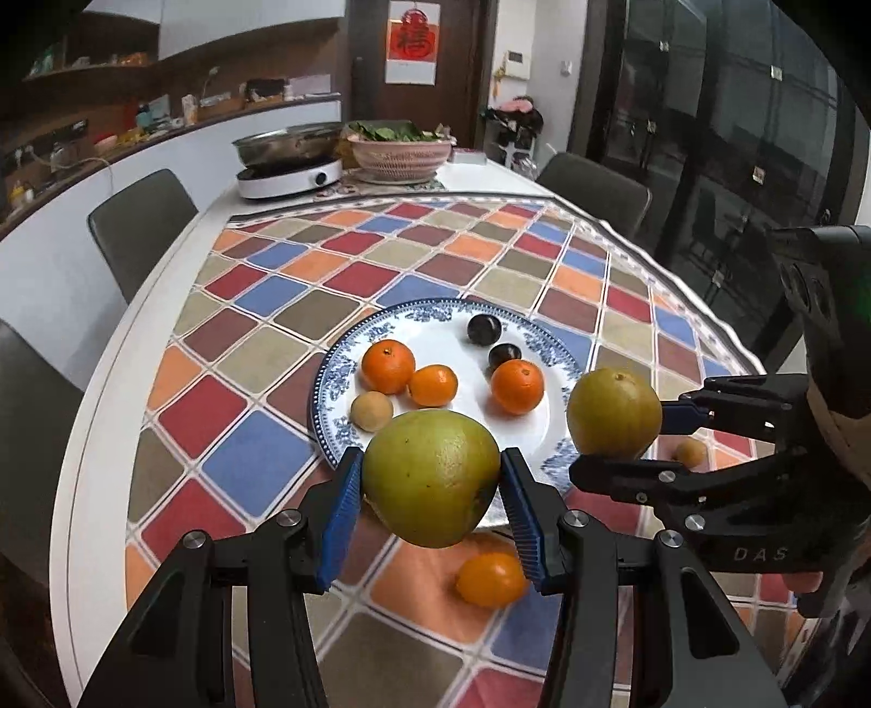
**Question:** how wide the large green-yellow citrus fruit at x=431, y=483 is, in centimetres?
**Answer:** 4.6 centimetres

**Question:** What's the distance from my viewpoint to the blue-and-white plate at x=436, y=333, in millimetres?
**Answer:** 303 millimetres

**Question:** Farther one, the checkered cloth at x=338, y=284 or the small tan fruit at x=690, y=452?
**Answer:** the checkered cloth

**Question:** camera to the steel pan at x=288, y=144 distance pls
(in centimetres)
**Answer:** 51.1 centimetres

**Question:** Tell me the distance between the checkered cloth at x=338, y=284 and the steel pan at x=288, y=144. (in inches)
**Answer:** 16.6 inches

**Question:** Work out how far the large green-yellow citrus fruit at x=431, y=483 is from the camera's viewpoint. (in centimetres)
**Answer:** 9.5 centimetres

